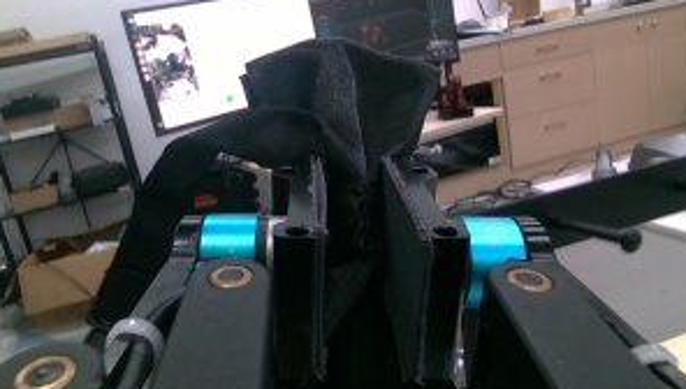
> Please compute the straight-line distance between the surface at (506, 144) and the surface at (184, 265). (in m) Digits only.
2.9
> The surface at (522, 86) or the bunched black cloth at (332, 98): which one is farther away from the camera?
surface at (522, 86)
